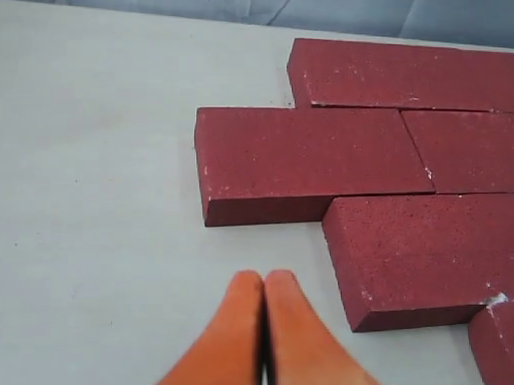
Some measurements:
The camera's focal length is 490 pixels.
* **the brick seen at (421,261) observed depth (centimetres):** 45.8
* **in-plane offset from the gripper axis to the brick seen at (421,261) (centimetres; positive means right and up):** +14.9, -16.1
